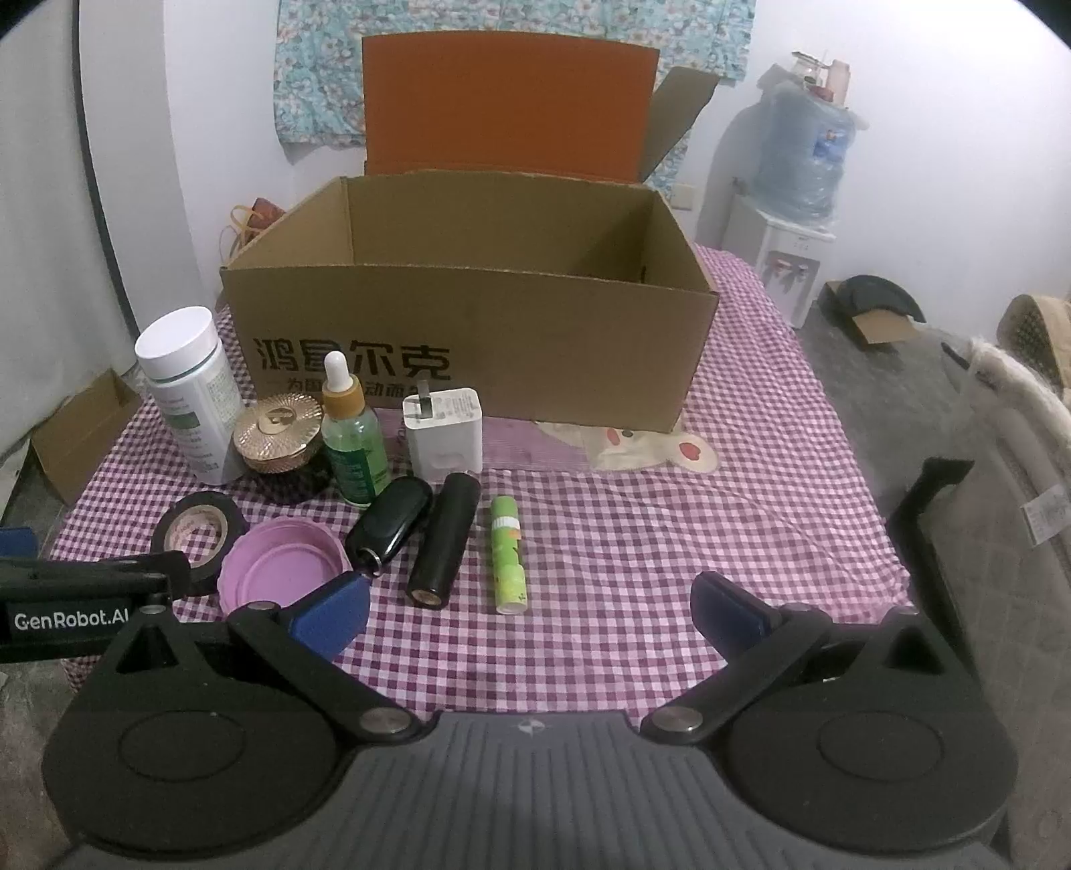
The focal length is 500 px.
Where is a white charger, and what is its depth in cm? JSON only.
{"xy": [443, 431], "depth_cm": 25.2}
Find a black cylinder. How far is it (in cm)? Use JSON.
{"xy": [445, 539], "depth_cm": 23.4}
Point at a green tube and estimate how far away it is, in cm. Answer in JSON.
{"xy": [508, 555], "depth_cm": 23.5}
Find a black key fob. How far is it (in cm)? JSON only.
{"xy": [391, 518], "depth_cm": 24.4}
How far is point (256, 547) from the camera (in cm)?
22.5
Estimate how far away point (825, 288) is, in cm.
150.5
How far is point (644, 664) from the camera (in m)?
0.212
